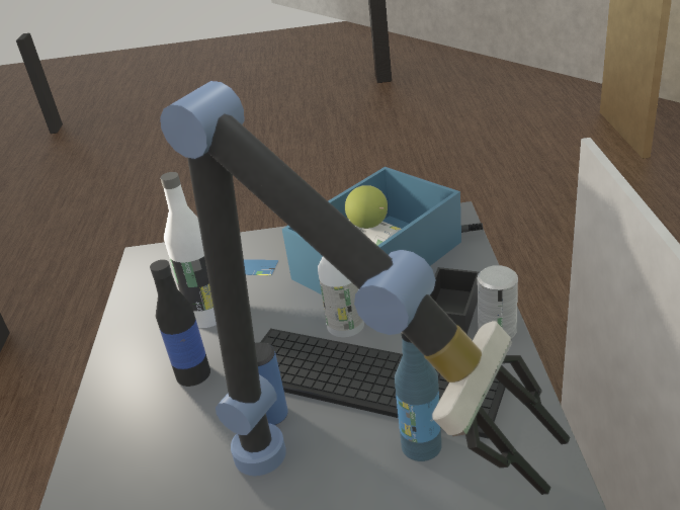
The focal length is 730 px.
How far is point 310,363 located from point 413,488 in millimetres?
298

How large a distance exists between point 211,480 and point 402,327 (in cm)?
50.9

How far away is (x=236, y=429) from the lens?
1.024 metres

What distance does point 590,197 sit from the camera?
61.92 inches

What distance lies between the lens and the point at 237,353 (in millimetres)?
945

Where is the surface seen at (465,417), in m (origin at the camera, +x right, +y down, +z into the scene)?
(0.124, 0.160, 0.715)

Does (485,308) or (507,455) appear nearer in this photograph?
(507,455)

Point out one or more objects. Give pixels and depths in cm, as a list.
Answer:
- can (498,298): 118.1 cm
- bottle (179,329): 117.6 cm

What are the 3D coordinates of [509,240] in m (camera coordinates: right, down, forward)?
(0.664, -0.057, 2.837)

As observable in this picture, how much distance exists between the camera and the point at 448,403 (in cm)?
72.1

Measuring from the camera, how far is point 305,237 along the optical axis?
0.738 m

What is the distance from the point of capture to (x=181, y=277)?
1311 millimetres

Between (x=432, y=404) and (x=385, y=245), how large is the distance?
393 millimetres

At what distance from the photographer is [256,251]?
1569mm

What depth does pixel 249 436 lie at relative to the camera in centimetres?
104.1

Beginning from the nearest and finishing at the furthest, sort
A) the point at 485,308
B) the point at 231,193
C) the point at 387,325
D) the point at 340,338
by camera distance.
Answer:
the point at 387,325, the point at 231,193, the point at 485,308, the point at 340,338

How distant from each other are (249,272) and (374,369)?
0.420 metres
